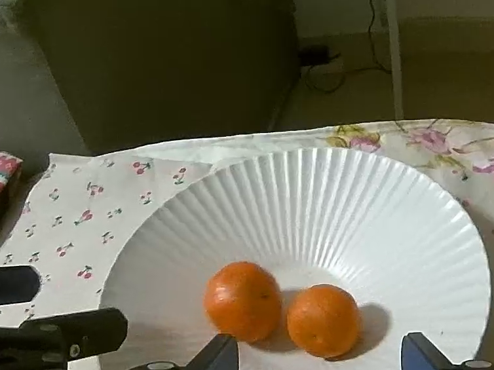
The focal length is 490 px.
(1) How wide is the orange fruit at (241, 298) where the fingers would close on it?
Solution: approximately 1.6 inches
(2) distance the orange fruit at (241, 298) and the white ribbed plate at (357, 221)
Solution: approximately 3.6 inches
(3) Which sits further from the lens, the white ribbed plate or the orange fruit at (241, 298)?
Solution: the white ribbed plate
